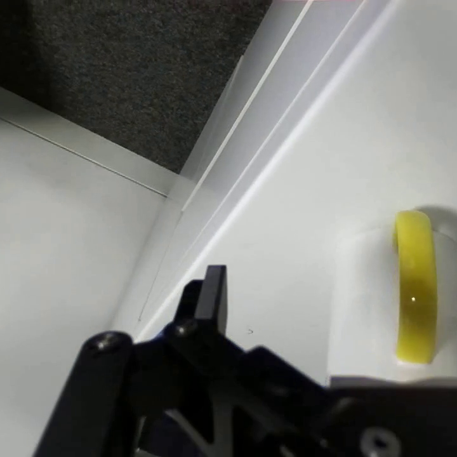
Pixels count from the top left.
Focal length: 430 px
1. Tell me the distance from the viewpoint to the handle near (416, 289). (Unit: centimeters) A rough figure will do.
About 18cm
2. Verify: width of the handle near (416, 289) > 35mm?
No
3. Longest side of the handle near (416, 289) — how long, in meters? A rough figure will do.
About 0.07m
